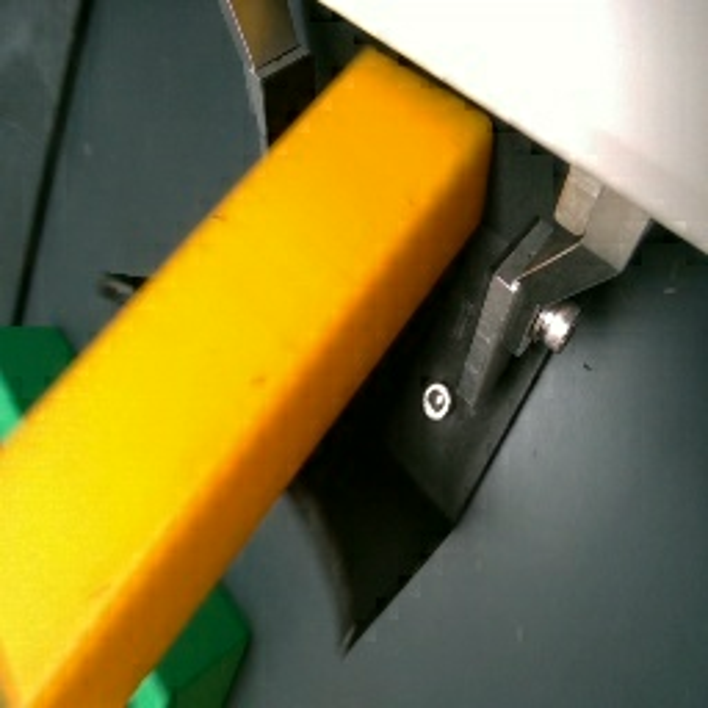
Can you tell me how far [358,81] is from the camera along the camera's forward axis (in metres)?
0.13

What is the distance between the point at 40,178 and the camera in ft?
1.02

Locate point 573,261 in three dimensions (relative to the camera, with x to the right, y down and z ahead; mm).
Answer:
(52, -16, 98)

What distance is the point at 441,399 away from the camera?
0.506ft

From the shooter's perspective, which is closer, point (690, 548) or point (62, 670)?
point (62, 670)

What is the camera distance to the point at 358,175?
4.74 inches

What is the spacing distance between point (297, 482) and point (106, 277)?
0.282ft

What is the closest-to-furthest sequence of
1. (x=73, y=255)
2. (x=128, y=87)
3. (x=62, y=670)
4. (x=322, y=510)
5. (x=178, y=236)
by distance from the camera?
(x=62, y=670)
(x=322, y=510)
(x=178, y=236)
(x=128, y=87)
(x=73, y=255)

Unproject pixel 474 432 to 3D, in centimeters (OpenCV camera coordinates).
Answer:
(4.5, 2.0, 15.0)

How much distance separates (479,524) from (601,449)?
4.5cm

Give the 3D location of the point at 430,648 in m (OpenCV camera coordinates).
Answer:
(0.033, 0.085, 0.168)

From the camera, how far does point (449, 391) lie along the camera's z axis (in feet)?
0.50

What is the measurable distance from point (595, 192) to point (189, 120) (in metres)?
0.21

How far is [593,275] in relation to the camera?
9.6 centimetres

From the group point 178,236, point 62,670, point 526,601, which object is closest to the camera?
point 62,670

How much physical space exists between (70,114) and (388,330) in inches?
11.76

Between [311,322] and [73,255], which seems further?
[73,255]

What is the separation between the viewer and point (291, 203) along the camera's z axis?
120 millimetres

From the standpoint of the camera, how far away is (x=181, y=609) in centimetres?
10.5

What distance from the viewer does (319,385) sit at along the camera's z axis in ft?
0.36

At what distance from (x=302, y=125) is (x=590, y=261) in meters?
0.08

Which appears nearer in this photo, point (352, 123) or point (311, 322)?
point (311, 322)
